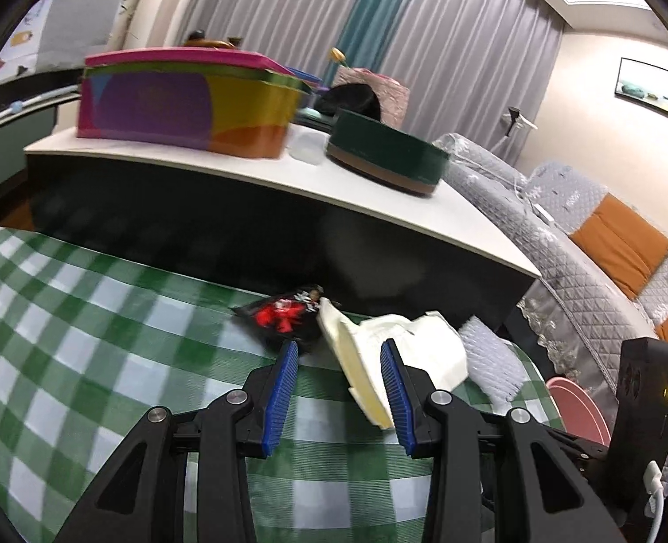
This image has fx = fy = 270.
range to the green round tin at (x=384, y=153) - 245mm.
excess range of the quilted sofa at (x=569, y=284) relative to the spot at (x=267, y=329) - 388mm.
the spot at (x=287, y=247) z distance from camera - 204mm.
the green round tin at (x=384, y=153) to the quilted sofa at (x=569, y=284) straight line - 734mm.
